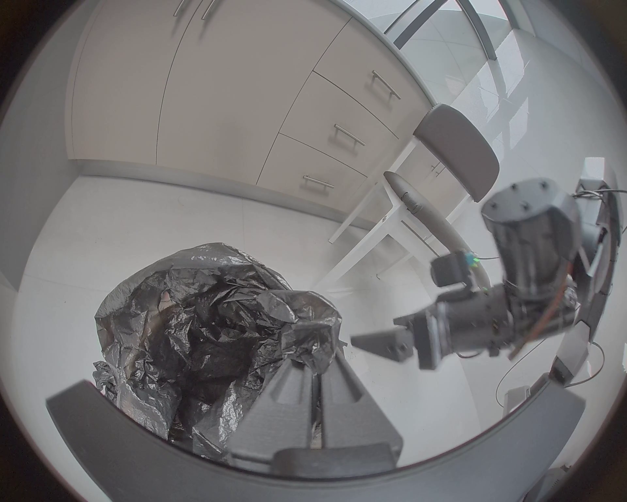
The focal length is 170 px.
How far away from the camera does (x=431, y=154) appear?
69.2 cm

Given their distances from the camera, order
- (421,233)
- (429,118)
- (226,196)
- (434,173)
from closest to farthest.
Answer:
(421,233) → (429,118) → (226,196) → (434,173)

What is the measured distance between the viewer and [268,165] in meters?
0.565

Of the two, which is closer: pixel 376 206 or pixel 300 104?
pixel 300 104

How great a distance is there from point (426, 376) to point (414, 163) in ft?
3.495

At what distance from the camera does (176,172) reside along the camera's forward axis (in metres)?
0.499

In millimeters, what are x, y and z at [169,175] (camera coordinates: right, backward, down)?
(-557, -497, -294)

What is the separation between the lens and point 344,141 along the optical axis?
559 mm

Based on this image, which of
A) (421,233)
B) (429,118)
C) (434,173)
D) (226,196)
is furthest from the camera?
(434,173)

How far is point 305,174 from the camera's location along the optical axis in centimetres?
63.8

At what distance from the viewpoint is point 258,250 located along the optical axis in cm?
58.1

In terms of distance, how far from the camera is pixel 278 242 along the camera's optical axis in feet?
2.162

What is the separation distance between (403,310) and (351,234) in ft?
1.747

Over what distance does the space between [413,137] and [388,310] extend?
0.754 metres

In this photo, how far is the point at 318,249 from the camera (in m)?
0.761

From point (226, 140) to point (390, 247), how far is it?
1.217m

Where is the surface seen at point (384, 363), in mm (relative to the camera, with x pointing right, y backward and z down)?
(273, -546, 428)

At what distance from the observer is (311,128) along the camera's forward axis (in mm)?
491

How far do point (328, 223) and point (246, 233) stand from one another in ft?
1.627

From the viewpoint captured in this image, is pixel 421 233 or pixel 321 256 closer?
pixel 421 233

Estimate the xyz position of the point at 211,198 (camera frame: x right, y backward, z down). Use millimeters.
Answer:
(-411, -602, -215)

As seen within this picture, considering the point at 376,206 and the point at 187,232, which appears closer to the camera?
the point at 187,232

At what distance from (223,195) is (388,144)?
28.89 inches
